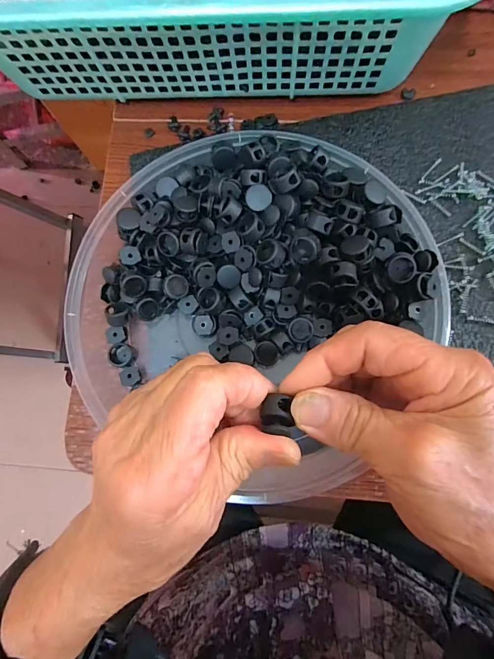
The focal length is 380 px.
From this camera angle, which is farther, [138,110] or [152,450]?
[138,110]

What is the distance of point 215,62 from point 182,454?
0.882ft

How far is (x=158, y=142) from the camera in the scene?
1.036 feet

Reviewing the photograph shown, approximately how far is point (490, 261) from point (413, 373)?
16.6cm

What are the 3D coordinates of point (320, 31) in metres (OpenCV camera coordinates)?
(0.046, -0.188, 0.240)

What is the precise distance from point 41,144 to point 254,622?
1.087 meters

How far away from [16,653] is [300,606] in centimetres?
18.6

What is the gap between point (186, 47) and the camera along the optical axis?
255mm

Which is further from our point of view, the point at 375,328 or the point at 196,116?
the point at 196,116

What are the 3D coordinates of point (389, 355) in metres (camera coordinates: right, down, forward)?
(0.058, 0.011, 0.155)

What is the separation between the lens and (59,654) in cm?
17.8

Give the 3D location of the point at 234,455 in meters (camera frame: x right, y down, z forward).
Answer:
(-0.005, 0.055, 0.165)

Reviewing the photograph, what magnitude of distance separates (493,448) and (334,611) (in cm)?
21.0

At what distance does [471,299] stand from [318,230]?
12.3 cm

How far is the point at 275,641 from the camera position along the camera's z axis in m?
0.263

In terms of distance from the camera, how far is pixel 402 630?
26.4 centimetres

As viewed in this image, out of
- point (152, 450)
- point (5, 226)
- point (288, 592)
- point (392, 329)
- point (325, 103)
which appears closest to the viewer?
point (152, 450)

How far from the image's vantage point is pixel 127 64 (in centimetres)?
27.5

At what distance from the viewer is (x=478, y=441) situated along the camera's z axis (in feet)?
0.460

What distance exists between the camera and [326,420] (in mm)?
165

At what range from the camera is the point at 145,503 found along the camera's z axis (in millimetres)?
132

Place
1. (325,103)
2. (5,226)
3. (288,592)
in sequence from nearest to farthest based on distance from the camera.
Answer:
1. (288,592)
2. (325,103)
3. (5,226)

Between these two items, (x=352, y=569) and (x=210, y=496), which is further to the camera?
(x=352, y=569)
